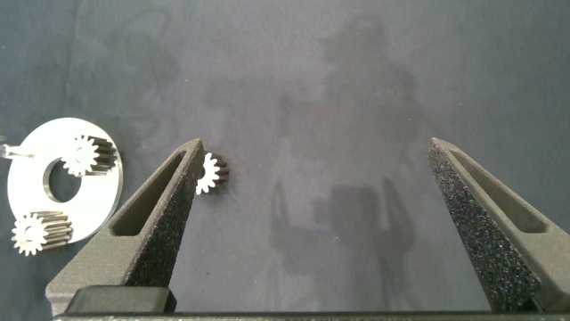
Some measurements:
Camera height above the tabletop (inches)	11.0
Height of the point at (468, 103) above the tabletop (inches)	0.0
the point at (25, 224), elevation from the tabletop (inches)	1.3
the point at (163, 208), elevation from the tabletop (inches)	7.8
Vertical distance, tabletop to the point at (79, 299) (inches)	8.8
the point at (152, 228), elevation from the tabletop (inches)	8.1
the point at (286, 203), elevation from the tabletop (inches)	0.0
